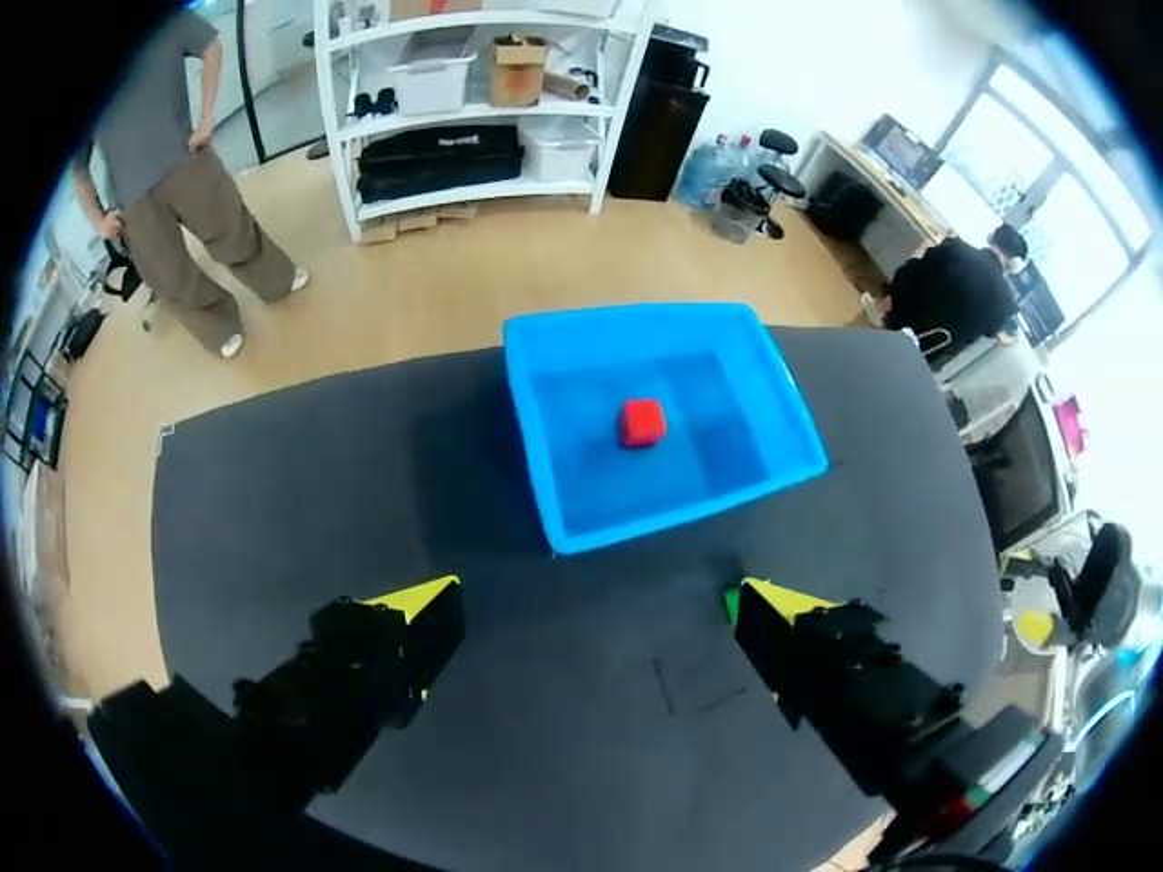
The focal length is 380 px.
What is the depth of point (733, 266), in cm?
158.7
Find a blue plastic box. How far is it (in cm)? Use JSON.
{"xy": [740, 444], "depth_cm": 34.0}
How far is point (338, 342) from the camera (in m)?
1.06
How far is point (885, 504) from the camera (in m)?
0.36
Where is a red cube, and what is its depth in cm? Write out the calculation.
Pixel: (640, 418)
Opposite edges: (639, 401), (643, 446)
Apparent span = √((643 − 639)² + (446 − 401)²) = 45 px
True span ≈ 3.5 cm
Distance from the camera = focal length × true span ÷ apparent span = 380 × 3.5 ÷ 45 = 29.6 cm
